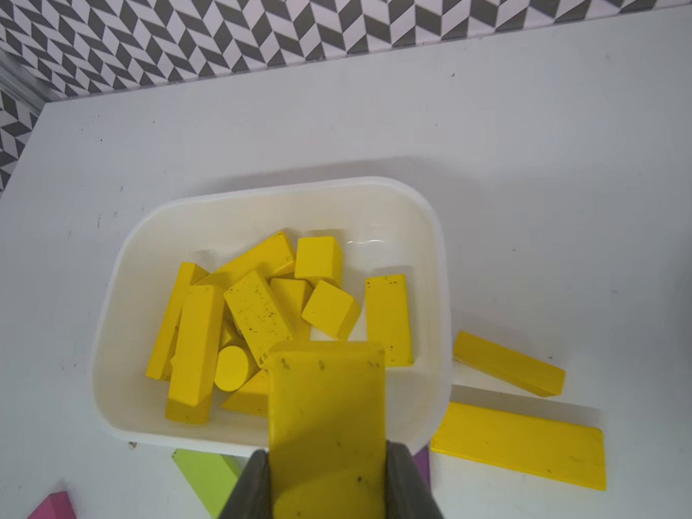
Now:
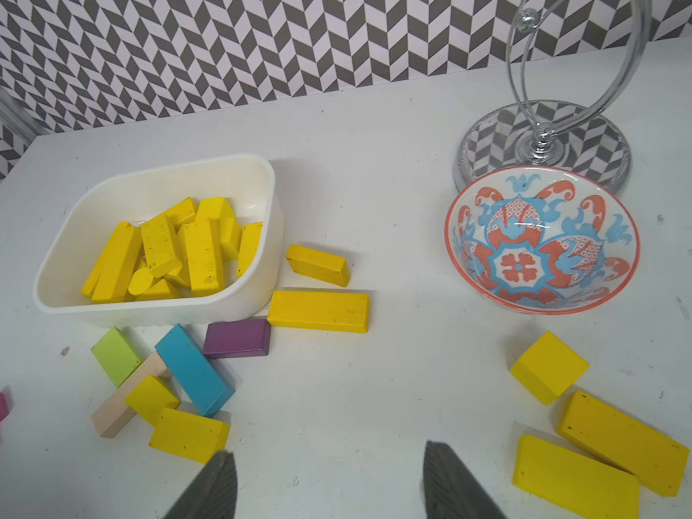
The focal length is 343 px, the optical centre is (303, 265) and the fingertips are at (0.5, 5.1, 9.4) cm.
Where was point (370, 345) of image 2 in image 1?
[612, 510]
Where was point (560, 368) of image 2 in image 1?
out of view
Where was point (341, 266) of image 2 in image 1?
[558, 385]
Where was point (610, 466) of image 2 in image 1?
out of view
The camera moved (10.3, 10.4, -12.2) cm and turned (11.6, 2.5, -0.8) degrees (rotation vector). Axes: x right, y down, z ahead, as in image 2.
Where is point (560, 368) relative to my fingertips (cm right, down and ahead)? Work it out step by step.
Match in image 1: out of view, so can't triangulate
Depth ≈ 22.7 cm
Right of the camera ≈ 16.9 cm
Down from the camera ≈ 6.3 cm
Offset = (right, down, depth) − fingertips = (16.9, 6.3, 22.7) − (0.5, 5.1, 9.4) = (16.4, 1.2, 13.3) cm
If I closed now, would that point be between the fingertips? no
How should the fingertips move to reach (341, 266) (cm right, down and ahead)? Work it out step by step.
Match in image 1: (558, 385)
Lens distortion: small
With the camera's turn undone = (558, 385) rotated by (-11.6, -2.5, 0.8) degrees = (557, 468)
Shift in x = 557 − 341 = 216 px
Pixels from centre = 557 − 303 = 254 px
Depth = (focal length × move right − pixels from centre × move ahead) / shift = (343 × 10.3 − 254 × (-12.2)) / 216 = (3532.9 − (-3098.8)) / 216 = 6631.7 / 216 = 30.7 cm
Right of the camera = (x − centre x) × depth / focal length = (341 − 303) × 30.7 / 343 = 3.4 cm
Down from the camera = (y − centre y) × depth / focal length = (266 − 265) × 30.7 / 343 = 0.1 cm
Offset = (right, down, depth) − fingertips = (3.4, 0.1, 30.7) − (0.5, 5.1, 9.4) = (2.9, -5.0, 21.3) cm
If I closed now, would that point be between the fingertips? no
